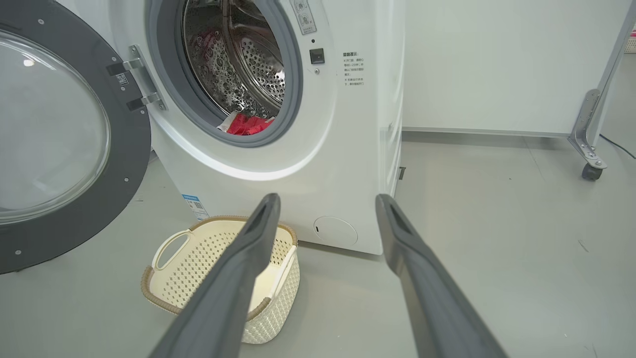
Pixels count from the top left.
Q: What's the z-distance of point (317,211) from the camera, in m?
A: Its depth is about 0.561 metres.
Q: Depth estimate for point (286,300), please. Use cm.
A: 47.4 centimetres.
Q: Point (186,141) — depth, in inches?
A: Estimated at 23.1 inches.
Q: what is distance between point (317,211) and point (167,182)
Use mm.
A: approx 884 millimetres
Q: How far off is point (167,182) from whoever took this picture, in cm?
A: Its depth is about 110.4 centimetres.
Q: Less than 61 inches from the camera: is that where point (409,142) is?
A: yes
